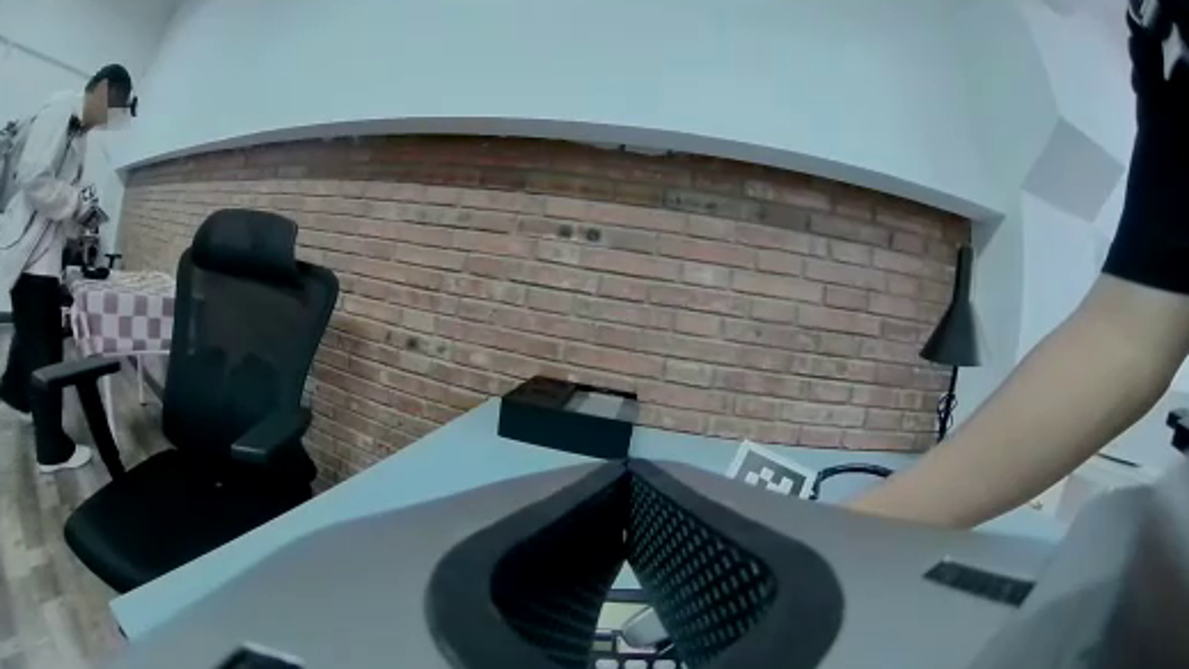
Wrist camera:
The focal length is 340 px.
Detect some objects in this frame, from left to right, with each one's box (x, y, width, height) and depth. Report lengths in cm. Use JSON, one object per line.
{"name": "black box", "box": [497, 376, 142, 82], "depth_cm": 60.1}
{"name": "white marker card", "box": [726, 440, 90, 57], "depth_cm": 24.5}

